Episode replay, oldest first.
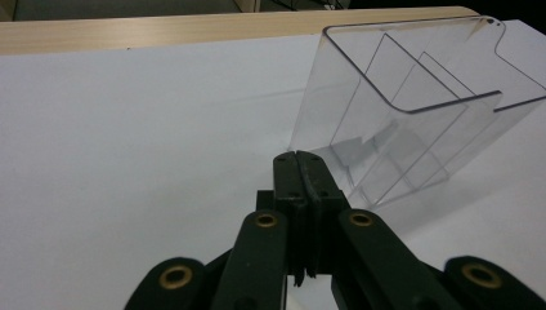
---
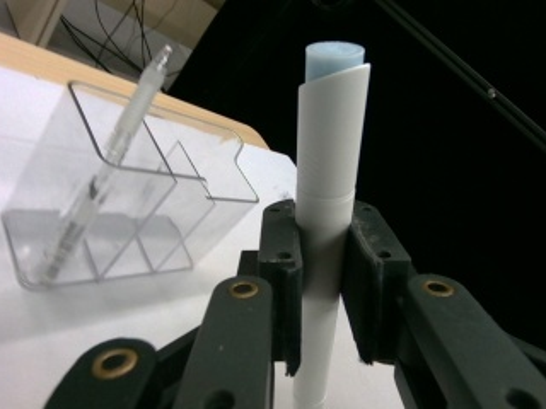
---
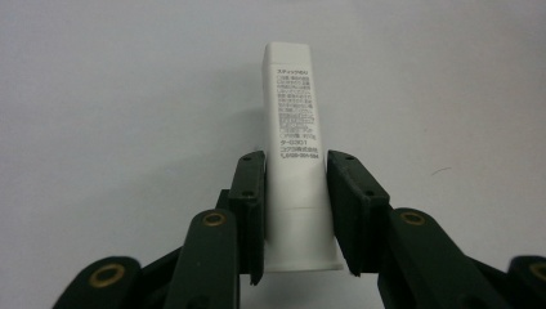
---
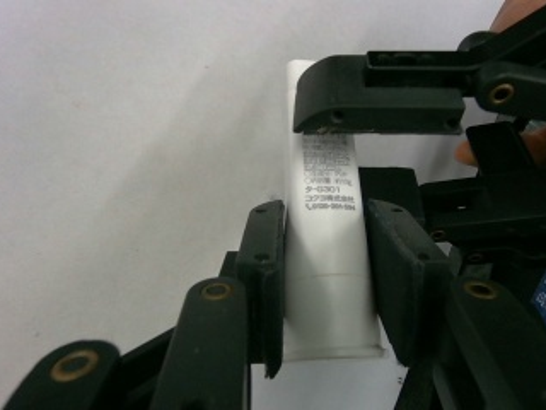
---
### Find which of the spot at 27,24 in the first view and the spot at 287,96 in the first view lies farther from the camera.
The spot at 27,24 in the first view.

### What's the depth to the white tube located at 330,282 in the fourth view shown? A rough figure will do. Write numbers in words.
Eight centimetres.

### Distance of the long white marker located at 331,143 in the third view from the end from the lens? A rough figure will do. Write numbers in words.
Eight centimetres.

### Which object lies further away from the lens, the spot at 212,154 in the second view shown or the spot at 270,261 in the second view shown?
The spot at 212,154 in the second view shown.

